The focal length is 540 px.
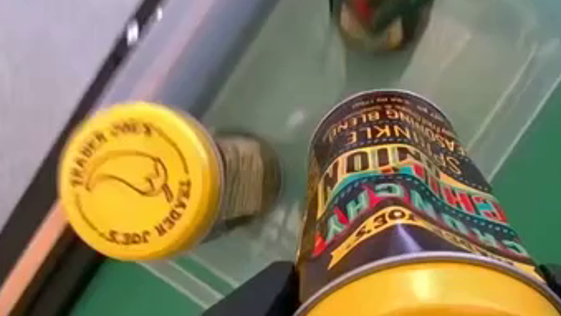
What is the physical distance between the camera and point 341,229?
88 millimetres

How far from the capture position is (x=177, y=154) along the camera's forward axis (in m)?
0.163

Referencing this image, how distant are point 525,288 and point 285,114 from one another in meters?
0.209

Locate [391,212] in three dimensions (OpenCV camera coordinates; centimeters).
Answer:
(1.8, 0.9, 8.4)

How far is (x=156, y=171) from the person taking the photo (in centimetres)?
16.3

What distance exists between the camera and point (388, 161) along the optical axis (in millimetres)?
105

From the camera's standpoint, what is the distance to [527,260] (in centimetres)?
8.1

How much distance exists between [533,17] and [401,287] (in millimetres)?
232

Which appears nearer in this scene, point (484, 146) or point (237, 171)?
point (237, 171)

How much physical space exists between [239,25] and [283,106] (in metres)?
0.044

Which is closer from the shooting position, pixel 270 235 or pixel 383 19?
pixel 383 19

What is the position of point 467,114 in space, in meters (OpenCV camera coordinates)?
(0.092, -0.021, 0.257)

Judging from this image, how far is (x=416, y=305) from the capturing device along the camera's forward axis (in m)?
0.062

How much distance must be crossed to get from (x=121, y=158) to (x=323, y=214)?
8.5cm

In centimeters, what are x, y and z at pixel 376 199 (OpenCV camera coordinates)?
(1.7, 0.7, 9.0)

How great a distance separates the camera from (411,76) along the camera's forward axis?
0.858 feet

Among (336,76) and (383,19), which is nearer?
(383,19)

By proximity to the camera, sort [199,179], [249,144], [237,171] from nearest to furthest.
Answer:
[199,179] < [237,171] < [249,144]

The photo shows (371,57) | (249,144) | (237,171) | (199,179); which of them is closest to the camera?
(199,179)

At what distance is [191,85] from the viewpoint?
0.265 meters

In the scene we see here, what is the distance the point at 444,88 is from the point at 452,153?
146 mm

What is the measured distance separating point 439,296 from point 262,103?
21.7 centimetres

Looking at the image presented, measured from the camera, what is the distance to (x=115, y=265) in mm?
287
